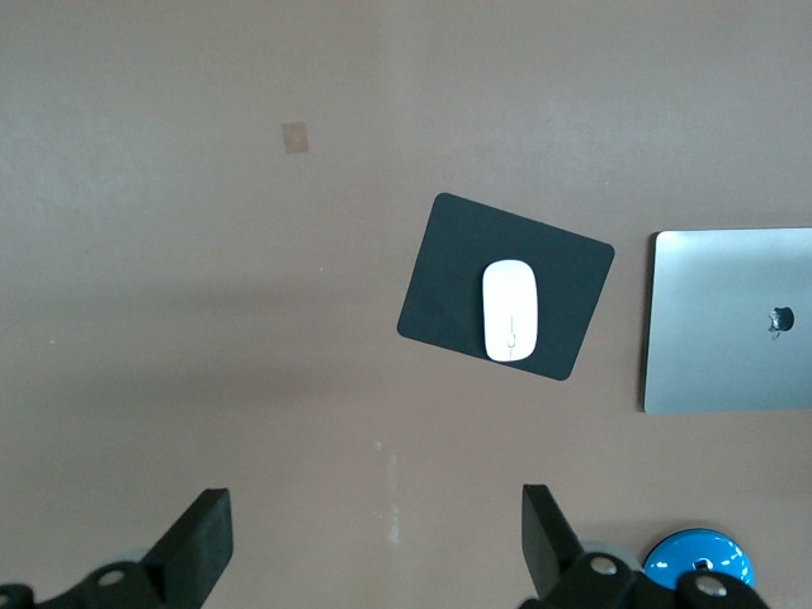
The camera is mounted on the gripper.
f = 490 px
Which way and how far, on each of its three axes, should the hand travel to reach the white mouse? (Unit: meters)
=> right 0.116 m; up 0.063 m; forward 0.368 m
